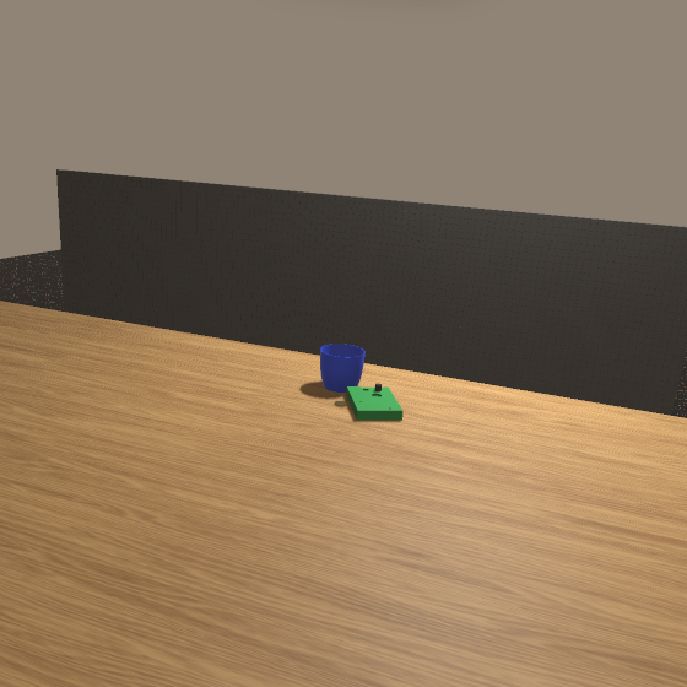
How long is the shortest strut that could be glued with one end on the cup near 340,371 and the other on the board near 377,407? 9 mm
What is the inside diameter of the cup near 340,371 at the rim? 81 mm
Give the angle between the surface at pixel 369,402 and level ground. 2°
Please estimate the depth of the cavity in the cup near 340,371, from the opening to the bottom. 68 mm
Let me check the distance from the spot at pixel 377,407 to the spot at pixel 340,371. 121 mm
